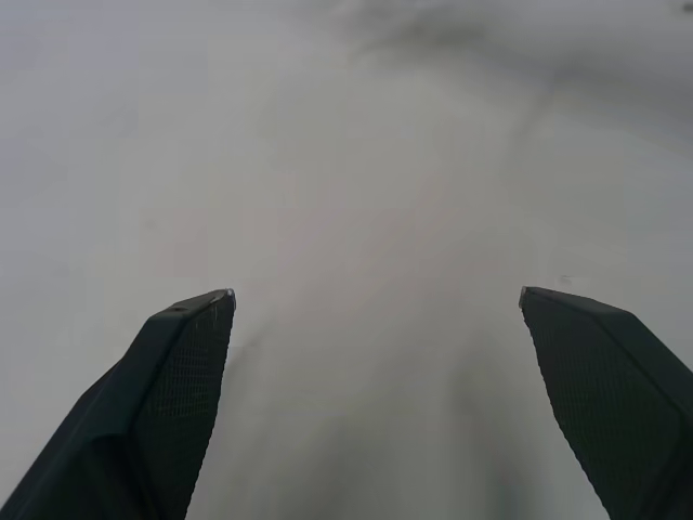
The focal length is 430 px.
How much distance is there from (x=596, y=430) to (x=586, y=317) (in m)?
0.02

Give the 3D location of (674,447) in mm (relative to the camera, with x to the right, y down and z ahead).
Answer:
(44, 25, 58)

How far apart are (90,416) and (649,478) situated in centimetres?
8.0

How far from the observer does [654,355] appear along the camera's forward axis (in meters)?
0.07

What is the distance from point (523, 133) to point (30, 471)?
0.24 meters

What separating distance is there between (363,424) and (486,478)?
39 millimetres

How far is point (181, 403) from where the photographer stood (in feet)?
0.23

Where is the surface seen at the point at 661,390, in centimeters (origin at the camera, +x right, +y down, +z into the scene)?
(4.4, 1.8, 6.0)

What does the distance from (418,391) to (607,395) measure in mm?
73

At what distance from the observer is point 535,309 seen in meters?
0.10

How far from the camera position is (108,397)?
0.197 feet

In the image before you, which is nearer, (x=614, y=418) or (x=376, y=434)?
(x=614, y=418)

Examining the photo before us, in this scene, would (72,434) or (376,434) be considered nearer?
(72,434)

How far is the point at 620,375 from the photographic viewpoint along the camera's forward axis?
0.220 ft

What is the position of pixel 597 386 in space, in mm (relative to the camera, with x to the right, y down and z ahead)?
(43, 22, 73)

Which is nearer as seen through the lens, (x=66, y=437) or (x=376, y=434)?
(x=66, y=437)

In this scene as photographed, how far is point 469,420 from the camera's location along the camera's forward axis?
132mm

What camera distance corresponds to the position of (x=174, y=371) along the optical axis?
6.8cm

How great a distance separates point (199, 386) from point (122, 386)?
1.9cm

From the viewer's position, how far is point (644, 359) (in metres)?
0.07

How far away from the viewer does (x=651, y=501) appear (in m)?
0.06
